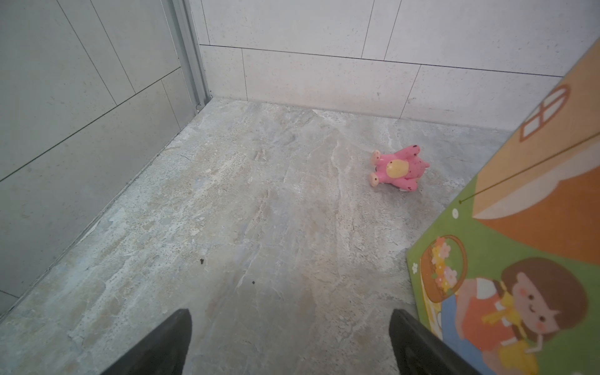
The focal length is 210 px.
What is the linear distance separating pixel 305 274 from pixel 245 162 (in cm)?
15.7

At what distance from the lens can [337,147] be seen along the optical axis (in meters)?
0.30

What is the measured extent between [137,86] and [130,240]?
221mm

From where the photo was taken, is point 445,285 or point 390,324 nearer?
point 390,324

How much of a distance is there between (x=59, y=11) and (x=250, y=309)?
32.1cm

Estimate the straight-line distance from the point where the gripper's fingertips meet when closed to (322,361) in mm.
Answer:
74

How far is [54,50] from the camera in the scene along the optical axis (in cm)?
20.6

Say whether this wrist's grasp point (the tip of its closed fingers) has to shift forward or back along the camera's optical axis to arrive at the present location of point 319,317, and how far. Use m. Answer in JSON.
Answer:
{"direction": "forward", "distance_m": 0.064}

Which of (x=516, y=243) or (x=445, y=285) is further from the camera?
(x=445, y=285)

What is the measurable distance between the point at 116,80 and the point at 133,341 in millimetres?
288

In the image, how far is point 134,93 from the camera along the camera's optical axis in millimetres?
294

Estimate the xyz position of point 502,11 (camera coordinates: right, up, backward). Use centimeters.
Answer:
(28.8, 23.6, -28.7)

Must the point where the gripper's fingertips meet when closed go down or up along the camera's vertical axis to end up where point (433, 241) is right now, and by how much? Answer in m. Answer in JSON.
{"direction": "up", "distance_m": 0.019}

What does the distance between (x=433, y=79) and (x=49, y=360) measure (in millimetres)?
535

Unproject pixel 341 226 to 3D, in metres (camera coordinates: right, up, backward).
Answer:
(0.050, -0.030, -0.212)

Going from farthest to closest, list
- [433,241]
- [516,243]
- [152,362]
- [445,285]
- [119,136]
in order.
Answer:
[119,136]
[433,241]
[445,285]
[516,243]
[152,362]

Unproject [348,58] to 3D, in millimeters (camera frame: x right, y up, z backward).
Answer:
(94, 215, -351)

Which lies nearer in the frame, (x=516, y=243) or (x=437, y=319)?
(x=516, y=243)

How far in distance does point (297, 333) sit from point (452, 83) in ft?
1.40

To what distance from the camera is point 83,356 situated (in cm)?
14.2

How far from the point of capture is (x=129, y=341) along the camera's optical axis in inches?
5.80

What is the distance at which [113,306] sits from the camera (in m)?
0.16

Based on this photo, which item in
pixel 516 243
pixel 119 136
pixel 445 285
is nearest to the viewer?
pixel 516 243

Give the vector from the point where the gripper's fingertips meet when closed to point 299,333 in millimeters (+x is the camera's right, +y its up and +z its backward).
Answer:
(5, -43, -57)

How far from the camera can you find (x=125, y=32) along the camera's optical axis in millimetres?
271

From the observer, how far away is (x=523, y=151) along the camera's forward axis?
9.9cm

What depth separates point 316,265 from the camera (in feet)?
0.61
